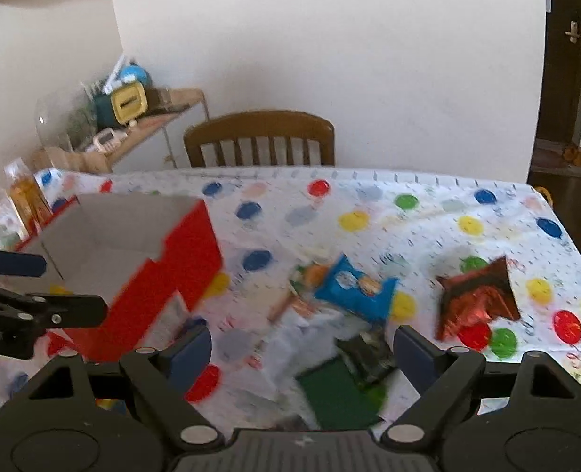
nearest pick (the surface at [390, 118], the surface at [226, 332]) = The surface at [226, 332]
the surface at [104, 25] observed depth = 42 inches
the surface at [231, 417] distance to camera = 12 inches
farther from lens, the surface at [547, 51] or the surface at [226, 82] = The surface at [547, 51]
viewer distance to the surface at [523, 138] = 41 inches
d(the surface at [390, 118], the surface at [547, 51]) = 81 inches
